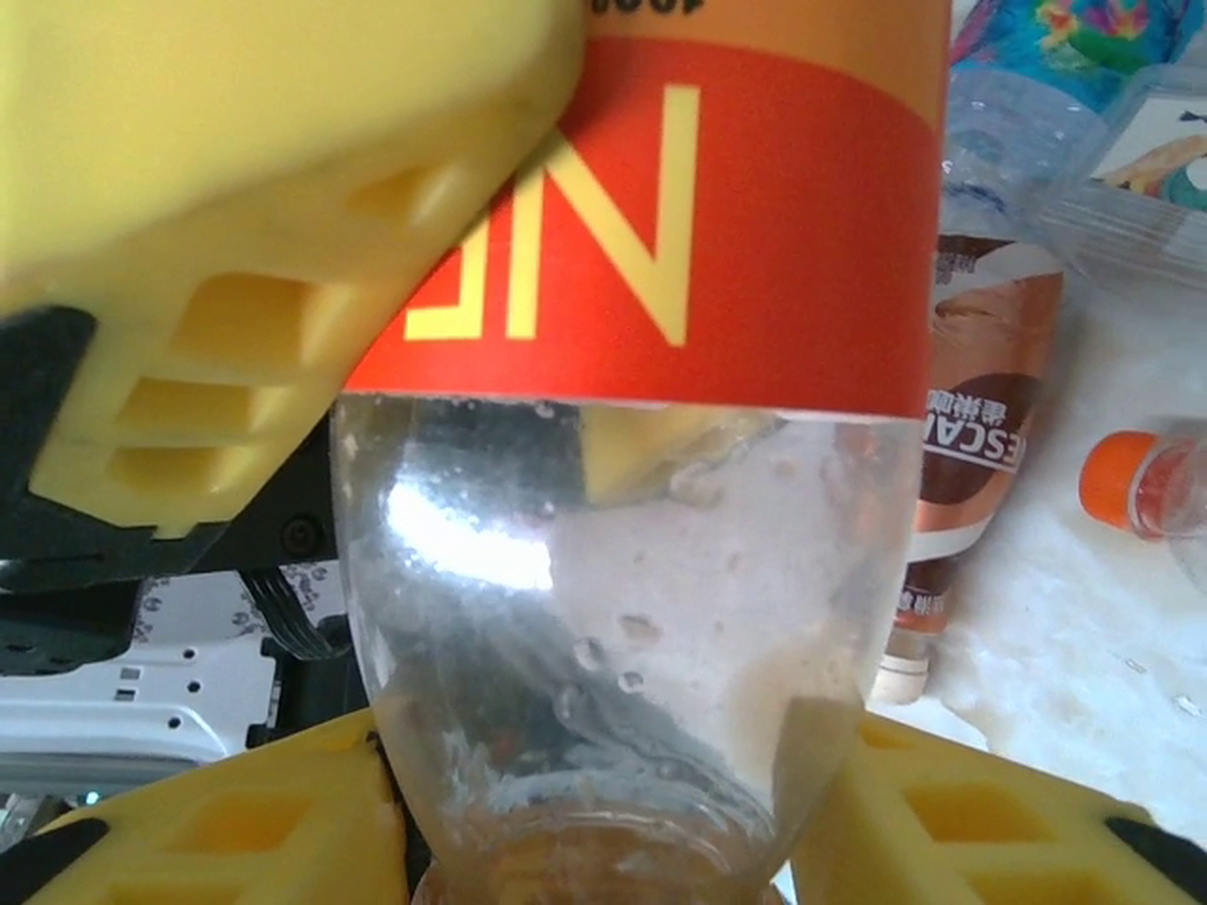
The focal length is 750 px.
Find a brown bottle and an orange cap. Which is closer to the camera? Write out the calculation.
Brown bottle: at (972, 472), depth ≈ 24.1 cm
Orange cap: at (1124, 481), depth ≈ 21.3 cm
Comparison: 21.3 < 24.1
Closer: orange cap
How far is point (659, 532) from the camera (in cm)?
5.6
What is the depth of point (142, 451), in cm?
6.5
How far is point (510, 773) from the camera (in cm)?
6.4
